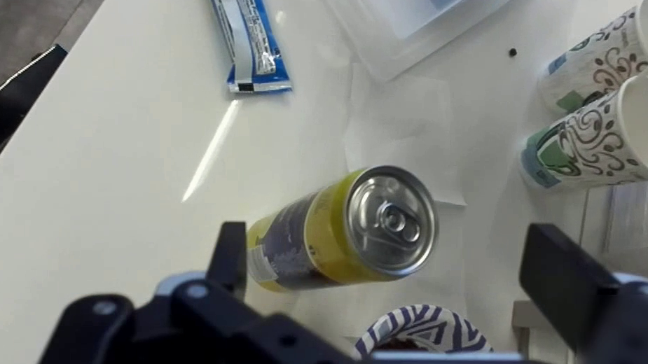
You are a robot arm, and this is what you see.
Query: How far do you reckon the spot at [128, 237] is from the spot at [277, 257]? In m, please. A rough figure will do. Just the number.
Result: 0.10
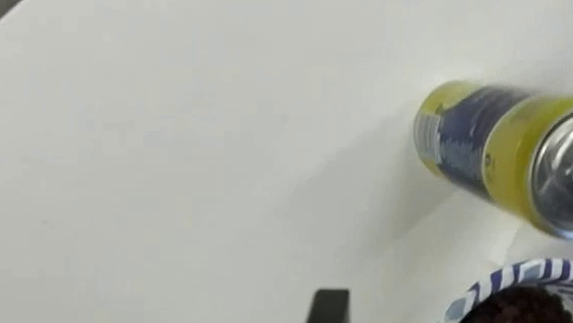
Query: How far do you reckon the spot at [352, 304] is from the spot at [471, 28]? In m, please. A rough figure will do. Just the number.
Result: 0.17
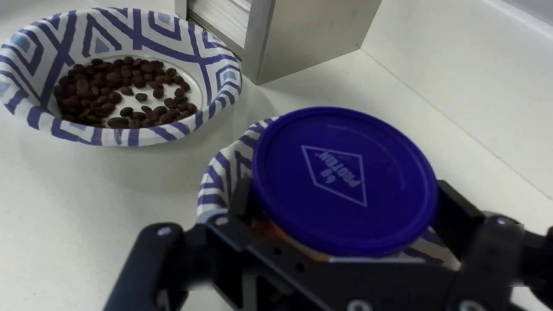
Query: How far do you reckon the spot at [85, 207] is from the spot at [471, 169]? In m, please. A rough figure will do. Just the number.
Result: 0.30
